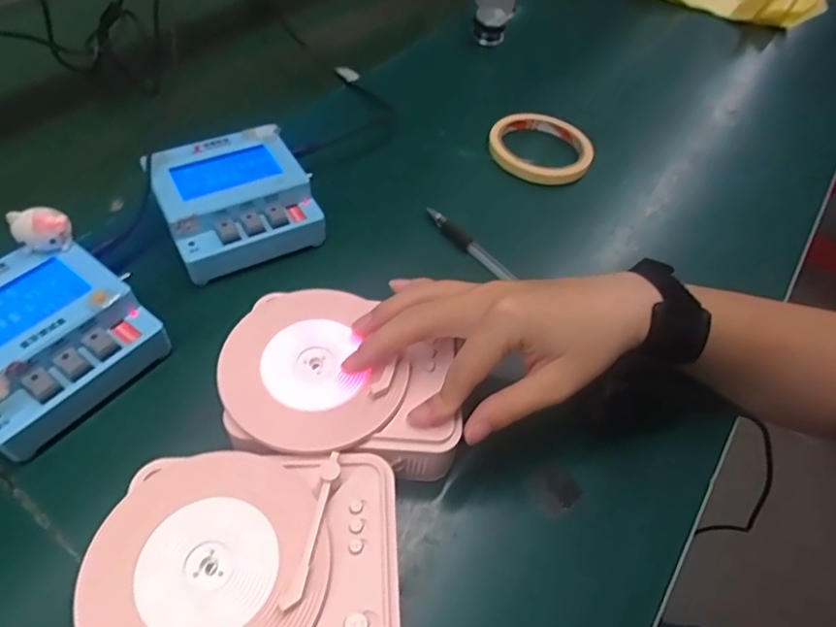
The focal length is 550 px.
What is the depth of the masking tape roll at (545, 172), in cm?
51.2
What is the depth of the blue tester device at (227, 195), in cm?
40.3
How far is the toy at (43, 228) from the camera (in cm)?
32.6
